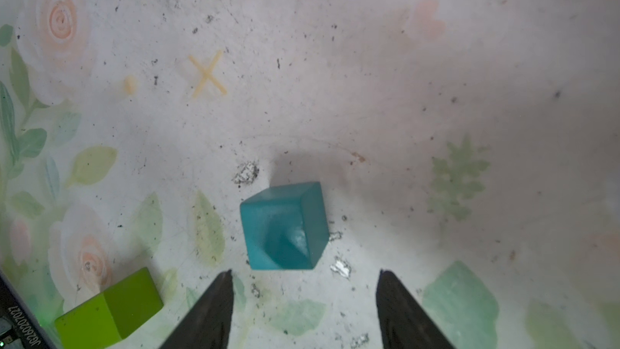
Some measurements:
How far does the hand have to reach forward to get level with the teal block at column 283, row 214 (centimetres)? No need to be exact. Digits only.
2
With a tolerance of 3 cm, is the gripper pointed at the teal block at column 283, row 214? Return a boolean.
True
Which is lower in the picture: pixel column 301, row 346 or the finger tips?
Pixel column 301, row 346
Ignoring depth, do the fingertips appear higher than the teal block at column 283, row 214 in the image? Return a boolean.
False
